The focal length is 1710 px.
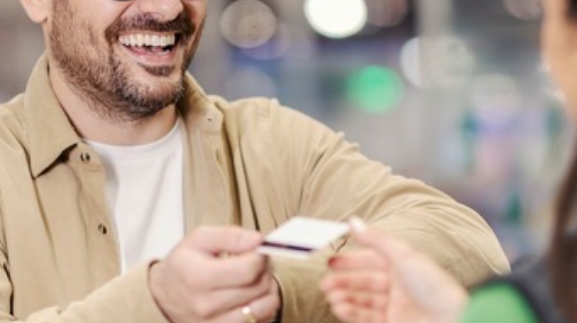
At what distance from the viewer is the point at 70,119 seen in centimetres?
227

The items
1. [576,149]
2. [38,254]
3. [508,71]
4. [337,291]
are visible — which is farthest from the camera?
[508,71]

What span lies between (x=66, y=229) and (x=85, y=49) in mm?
256

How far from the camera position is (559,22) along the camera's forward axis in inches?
52.9

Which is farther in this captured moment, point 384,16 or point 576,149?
point 384,16

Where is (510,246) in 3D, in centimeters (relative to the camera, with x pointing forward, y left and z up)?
(968, -126, -48)

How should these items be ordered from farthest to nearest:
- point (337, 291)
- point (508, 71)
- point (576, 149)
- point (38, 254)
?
point (508, 71) > point (38, 254) > point (337, 291) > point (576, 149)

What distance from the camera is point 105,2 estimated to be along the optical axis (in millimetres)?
2223

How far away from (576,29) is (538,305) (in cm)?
23

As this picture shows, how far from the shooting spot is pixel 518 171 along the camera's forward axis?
10.0m

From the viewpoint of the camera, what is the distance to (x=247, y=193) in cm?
230

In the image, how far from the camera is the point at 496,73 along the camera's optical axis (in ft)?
33.8

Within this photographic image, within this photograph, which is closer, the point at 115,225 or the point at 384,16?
the point at 115,225

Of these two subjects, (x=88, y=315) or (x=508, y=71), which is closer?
(x=88, y=315)

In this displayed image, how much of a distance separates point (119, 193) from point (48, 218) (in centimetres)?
13

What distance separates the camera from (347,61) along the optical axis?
11246 mm

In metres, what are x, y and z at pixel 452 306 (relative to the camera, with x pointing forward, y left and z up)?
(1.55, -0.15, -0.13)

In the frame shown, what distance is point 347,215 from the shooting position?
2.27 m

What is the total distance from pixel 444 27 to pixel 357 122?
88 centimetres

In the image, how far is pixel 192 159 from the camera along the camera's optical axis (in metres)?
2.28

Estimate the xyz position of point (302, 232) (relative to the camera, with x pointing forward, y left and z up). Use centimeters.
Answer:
(159, -1, -7)

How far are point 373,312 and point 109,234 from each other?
0.61 meters

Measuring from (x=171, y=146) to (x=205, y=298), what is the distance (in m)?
0.57
